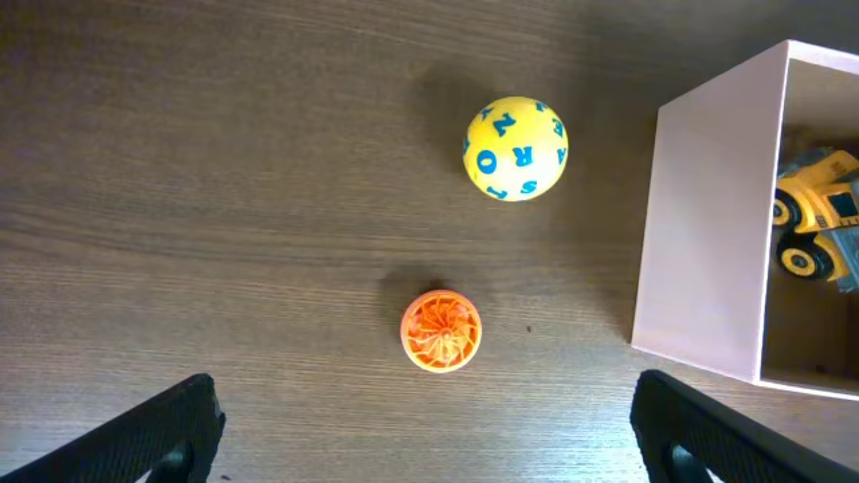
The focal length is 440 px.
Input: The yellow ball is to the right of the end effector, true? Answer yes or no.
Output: Yes
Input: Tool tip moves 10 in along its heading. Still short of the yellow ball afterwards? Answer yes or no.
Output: No
